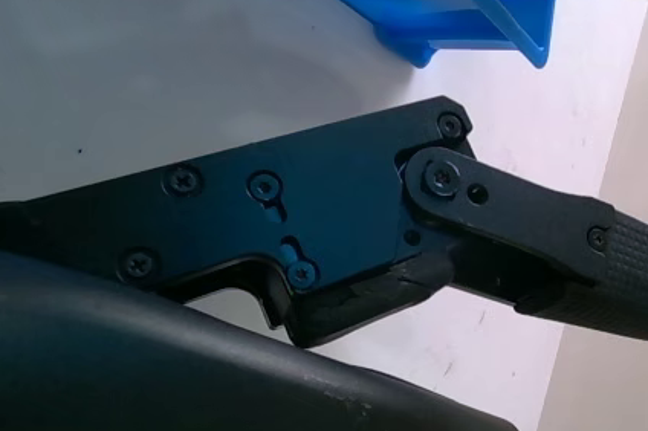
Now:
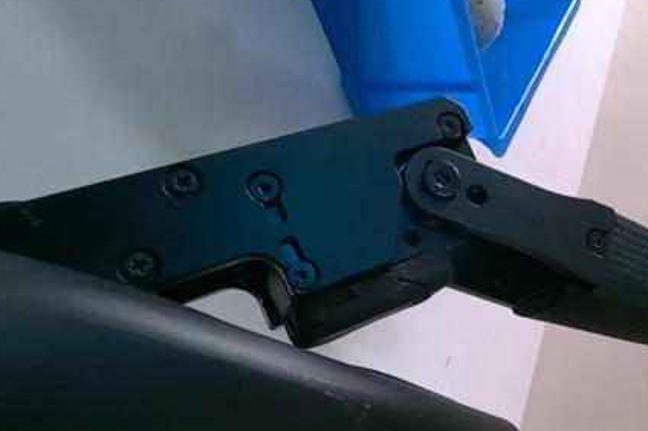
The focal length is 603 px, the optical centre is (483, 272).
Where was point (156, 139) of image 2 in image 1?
[214, 94]
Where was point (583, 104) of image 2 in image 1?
[613, 73]
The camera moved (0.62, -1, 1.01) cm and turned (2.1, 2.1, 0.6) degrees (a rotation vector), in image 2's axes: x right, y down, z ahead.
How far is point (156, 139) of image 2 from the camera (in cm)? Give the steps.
Match in image 1: (214, 94)
Lens distortion: small
With the camera's turn undone = (214, 94) rotated by (-2.1, -2.1, -0.6) degrees = (188, 118)
Disparity in x = 188 - 156 = 32 px
Pixels from centre = 188 - 483 = -295 px
Depth = (focal length * move right - pixels from centre * move ahead) / disparity = (603 * 0.62 - (-295) * 1.01) / 32 = (373.86 - (-297.95)) / 32 = 671.81 / 32 = 21.0 cm
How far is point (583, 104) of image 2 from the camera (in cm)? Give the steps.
Match in image 1: (613, 73)
Lens distortion: small
With the camera's turn undone = (613, 73) rotated by (-2.1, -2.1, -0.6) degrees = (587, 97)
Disparity in y = 97 - 104 = -7 px, too small to triangulate
Estimated depth ~ 57.4 cm
